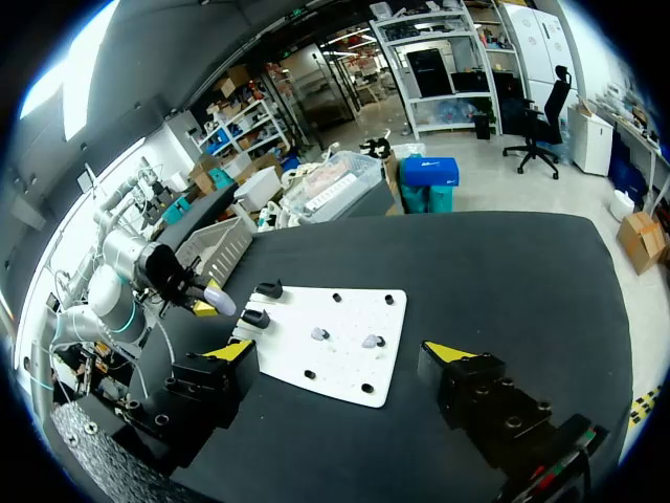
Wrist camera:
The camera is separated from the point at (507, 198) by 1.3 m.
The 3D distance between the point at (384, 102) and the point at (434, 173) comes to 4.7 m.
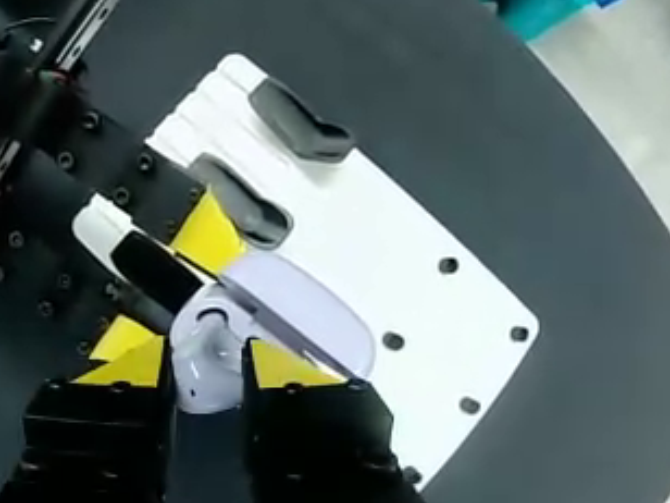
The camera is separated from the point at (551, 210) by 0.3 m.
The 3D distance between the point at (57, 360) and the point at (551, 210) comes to 0.4 m.
